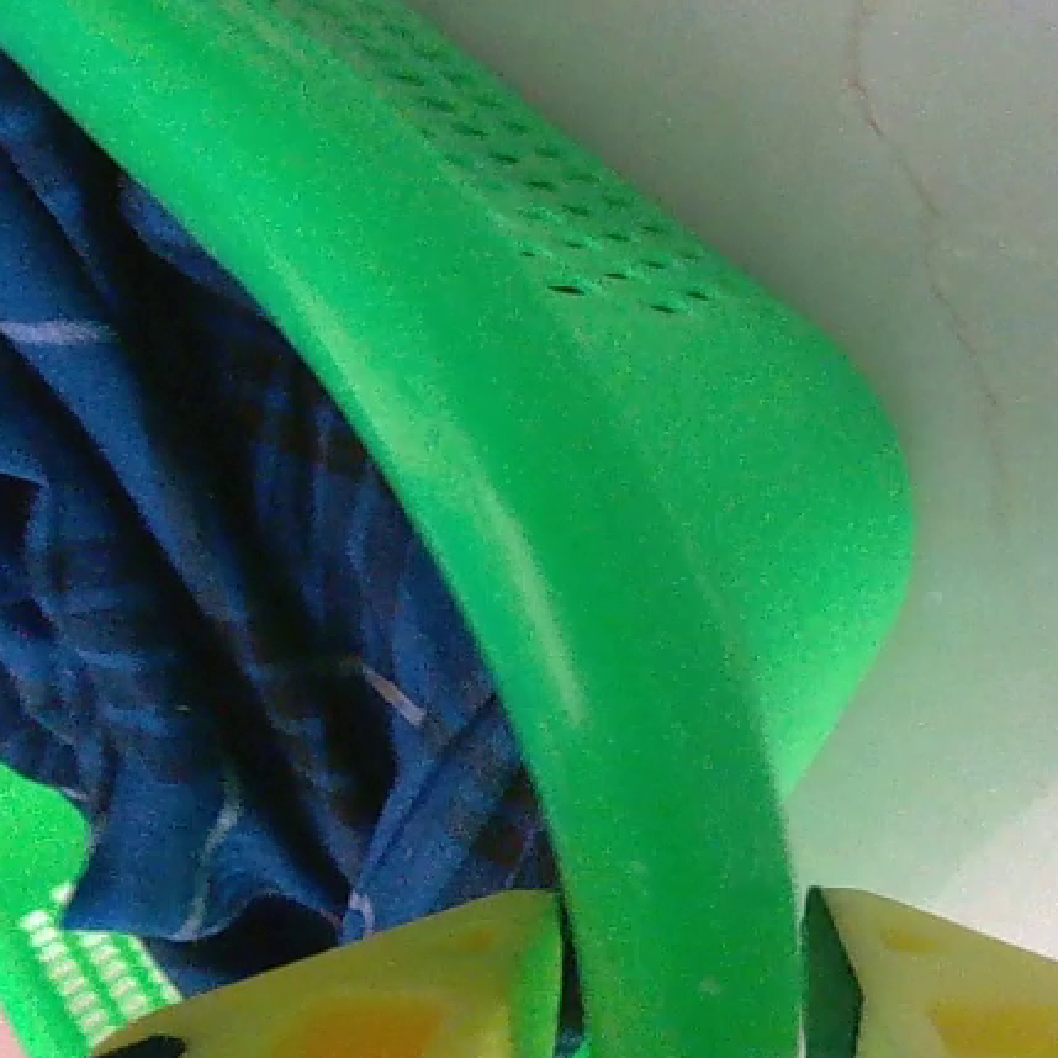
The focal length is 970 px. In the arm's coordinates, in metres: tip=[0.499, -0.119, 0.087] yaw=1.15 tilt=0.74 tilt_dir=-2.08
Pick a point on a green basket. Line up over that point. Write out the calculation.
Green basket: at (630, 494)
Where the gripper would land: (1005, 689)
Gap right in the image ≈ 0.006 m, after correcting for the viewing angle (in raw pixels, the point is left of the landing spot)
Gap up in the image ≈ 0.050 m
Image right, in the arm's axes = (cos(yaw), sin(yaw)) = (cos(1.15), sin(1.15)) = (0.408, 0.913)
Image up, in the arm's axes = (-sin(yaw), cos(yaw)) = (-0.913, 0.408)
Move = gap right × image right + gap up × image up = 0.006 × (0.408, 0.913) + 0.050 × (-0.913, 0.408) = (-0.043, 0.026) m
New position = tip + move = (0.499, -0.119) + (-0.043, 0.026) = (0.456, -0.093) m
Distance to move = √((-0.043)² + 0.026²) = 0.050 m
Lined up before moving (within 0.02 m)? 0.050 ≥ 0.02, so no
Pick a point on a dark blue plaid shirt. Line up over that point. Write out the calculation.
Dark blue plaid shirt: at (139, 541)
Where the gripper would land: (1005, 689)
Gap right in the image ≈ -0.152 m
Gap up in the image ≈ 0.001 m
Image right, in the arm's axes = (cos(yaw), sin(yaw)) = (cos(1.15), sin(1.15)) = (0.408, 0.913)
Image up, in the arm's axes = (-sin(yaw), cos(yaw)) = (-0.913, 0.408)
Move = gap right × image right + gap up × image up = -0.152 × (0.408, 0.913) + 0.001 × (-0.913, 0.408) = (-0.063, -0.138) m
New position = tip + move = (0.499, -0.119) + (-0.063, -0.138) = (0.436, -0.257) m
Distance to move = √((-0.063)² + (-0.138)²) = 0.152 m
Lined up before moving (within 0.02 m)? 0.152 ≥ 0.02, so no
